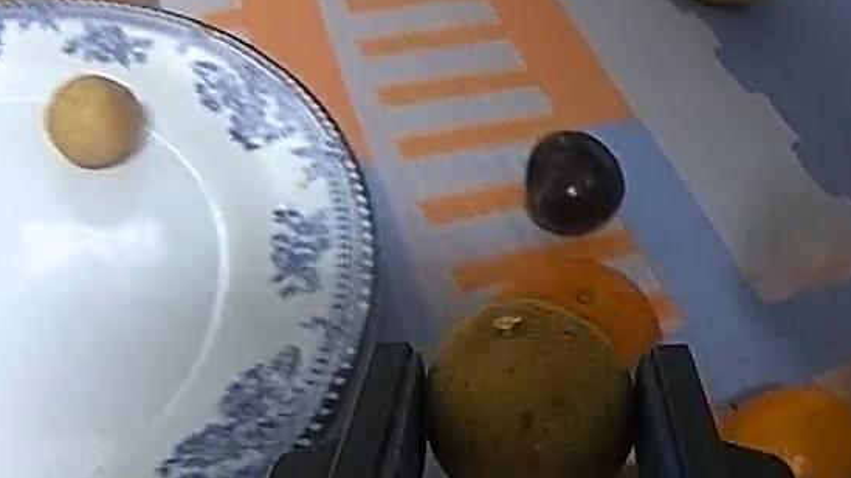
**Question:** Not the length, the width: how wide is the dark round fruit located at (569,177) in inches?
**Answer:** 1.0 in

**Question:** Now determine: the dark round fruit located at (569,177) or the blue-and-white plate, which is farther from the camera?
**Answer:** the dark round fruit

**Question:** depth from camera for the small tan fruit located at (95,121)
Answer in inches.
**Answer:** 9.4 in

